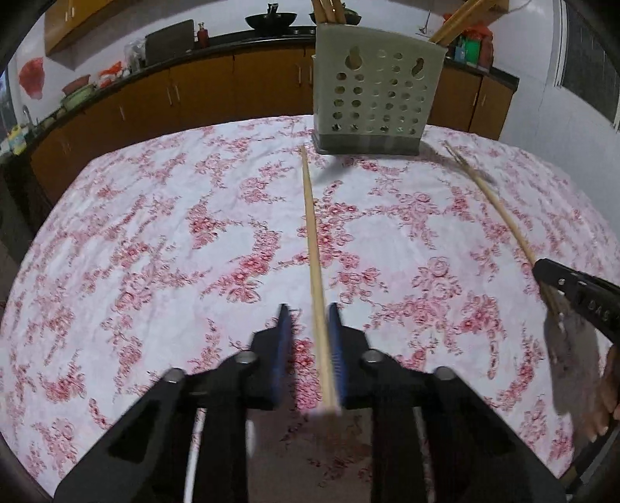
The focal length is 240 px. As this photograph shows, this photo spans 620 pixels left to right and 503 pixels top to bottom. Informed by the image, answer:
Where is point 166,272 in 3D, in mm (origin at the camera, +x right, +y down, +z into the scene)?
(-99, 15, 144)

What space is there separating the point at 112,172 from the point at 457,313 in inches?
16.79

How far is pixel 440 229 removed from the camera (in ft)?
0.566

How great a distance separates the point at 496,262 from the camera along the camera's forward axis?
0.151 meters

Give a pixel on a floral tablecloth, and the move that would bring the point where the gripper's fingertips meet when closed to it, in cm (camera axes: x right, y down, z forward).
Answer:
(154, 240), offset (-12.3, -4.3, 3.2)

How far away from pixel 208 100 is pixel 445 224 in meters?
1.381

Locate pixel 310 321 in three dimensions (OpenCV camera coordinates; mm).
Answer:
(1, 38, 127)

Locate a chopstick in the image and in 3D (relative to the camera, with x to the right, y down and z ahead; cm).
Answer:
[312, 228], at (0.2, -1.6, 17.1)

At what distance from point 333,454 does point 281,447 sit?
25 millimetres

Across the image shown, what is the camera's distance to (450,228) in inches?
6.82

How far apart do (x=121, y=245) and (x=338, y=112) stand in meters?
0.239

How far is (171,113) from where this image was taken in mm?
1061

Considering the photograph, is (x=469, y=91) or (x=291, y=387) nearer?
(x=291, y=387)

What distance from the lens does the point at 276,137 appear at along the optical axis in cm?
26.8

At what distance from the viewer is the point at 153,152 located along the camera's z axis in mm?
268

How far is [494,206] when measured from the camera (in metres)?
0.200

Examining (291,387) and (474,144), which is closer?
(291,387)

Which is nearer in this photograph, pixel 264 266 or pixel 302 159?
pixel 264 266

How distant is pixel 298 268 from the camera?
14.9cm
